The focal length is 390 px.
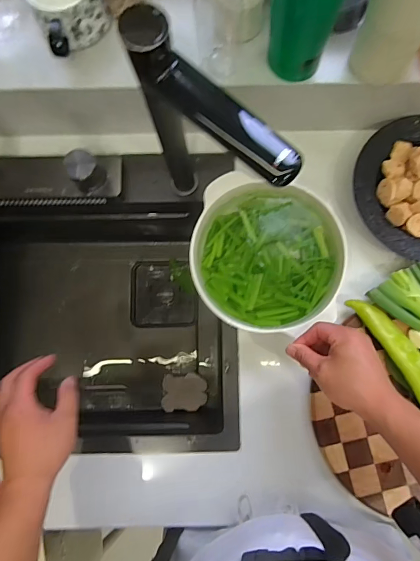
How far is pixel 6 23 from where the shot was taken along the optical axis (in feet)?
1.735

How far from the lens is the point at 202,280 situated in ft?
1.790

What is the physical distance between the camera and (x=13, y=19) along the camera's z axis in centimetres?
52.8

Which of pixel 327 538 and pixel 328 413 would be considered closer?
pixel 327 538

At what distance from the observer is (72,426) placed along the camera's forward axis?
0.442 meters

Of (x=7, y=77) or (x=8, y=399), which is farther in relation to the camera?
(x=7, y=77)

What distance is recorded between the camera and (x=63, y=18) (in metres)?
0.496

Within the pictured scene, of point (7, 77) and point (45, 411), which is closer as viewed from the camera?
point (45, 411)

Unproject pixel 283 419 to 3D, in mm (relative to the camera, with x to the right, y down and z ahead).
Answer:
(108, 204, 559)

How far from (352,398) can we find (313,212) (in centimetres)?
27.4

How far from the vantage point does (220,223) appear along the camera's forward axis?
1.871 ft

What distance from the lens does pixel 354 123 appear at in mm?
578

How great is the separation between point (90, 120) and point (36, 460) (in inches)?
18.60

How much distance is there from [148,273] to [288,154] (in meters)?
0.523

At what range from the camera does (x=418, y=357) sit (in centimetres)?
51.4

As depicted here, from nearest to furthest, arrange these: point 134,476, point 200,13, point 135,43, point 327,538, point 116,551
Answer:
point 135,43
point 327,538
point 200,13
point 134,476
point 116,551

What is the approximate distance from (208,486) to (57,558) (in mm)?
376

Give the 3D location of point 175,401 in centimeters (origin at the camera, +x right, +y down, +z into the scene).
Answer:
(-6.6, 23.5, 74.8)

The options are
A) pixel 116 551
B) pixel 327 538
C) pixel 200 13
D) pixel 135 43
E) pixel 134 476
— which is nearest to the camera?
pixel 135 43

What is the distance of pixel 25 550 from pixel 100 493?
19.4 cm

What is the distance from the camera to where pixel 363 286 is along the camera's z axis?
0.574 metres

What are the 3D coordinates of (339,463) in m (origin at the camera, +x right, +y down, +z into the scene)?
(0.180, 0.254, 0.522)

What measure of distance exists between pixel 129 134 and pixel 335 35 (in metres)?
0.329
